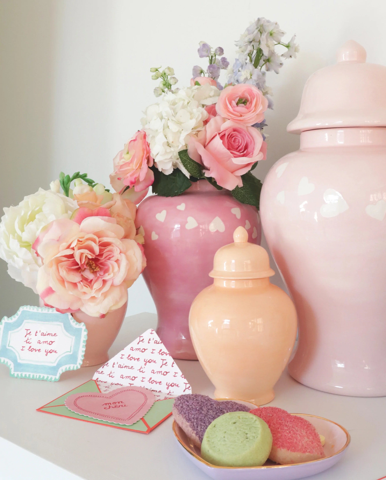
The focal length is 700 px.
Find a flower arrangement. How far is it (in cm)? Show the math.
Location: (206, 123)
Edge pixels: (134, 202), (293, 36)
Apparent size = √((293 - 134)² + (202 - 36)²) = 230 px
Physical size ≈ 32.3 cm
Depth = focal length × physical size / apparent size = 700 × 32.3 / 230 = 98.3 cm
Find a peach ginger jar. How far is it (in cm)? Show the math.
Location: (242, 324)
Edge pixels: (239, 226), (248, 401)
Apparent size = √((248 - 239)² + (401 - 226)²) = 175 px
Physical size ≈ 20.8 cm
Depth = focal length × physical size / apparent size = 700 × 20.8 / 175 = 83.2 cm
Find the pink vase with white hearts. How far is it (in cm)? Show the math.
Location: (187, 252)
Edge pixels: (163, 342), (207, 183)
Apparent size = √((207 - 163)² + (342 - 183)²) = 165 px
Physical size ≈ 23.5 cm
Depth = focal length × physical size / apparent size = 700 × 23.5 / 165 = 99.7 cm
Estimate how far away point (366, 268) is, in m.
0.84
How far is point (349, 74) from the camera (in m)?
0.87
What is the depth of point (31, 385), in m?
0.92
